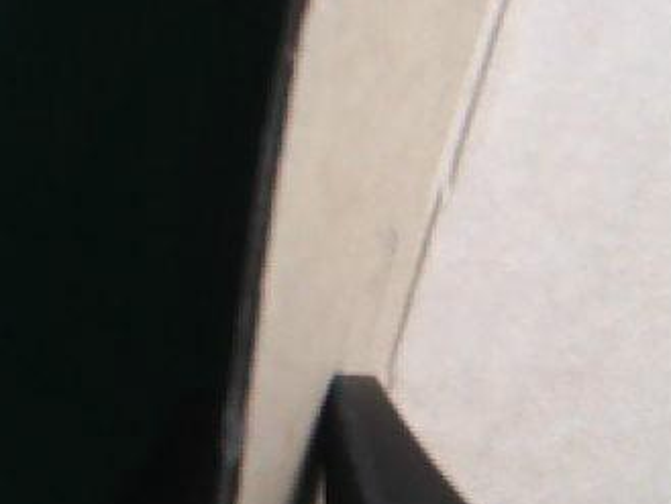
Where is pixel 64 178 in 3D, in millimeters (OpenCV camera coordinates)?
(-36, -10, 131)

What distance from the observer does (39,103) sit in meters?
0.125

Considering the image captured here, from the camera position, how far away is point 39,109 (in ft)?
0.410

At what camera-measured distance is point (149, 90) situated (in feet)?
0.436

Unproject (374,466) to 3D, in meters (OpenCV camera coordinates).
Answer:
(0.003, 0.020, 0.095)

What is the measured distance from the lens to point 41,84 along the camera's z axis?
12.4 cm

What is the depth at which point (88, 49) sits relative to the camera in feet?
0.413

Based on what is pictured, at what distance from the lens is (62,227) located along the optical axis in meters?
0.133

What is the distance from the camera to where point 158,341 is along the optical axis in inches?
5.89

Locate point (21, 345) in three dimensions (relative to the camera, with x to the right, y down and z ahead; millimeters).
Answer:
(-43, 13, 136)

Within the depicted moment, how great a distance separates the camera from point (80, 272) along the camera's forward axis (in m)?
0.137

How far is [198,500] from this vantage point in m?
0.089
